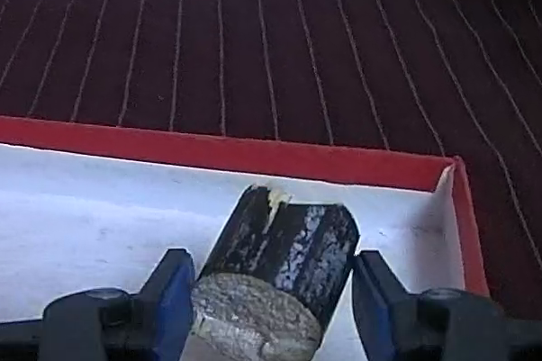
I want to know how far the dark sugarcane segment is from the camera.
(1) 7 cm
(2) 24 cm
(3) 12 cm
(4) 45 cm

3

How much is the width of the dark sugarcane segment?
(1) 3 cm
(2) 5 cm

1

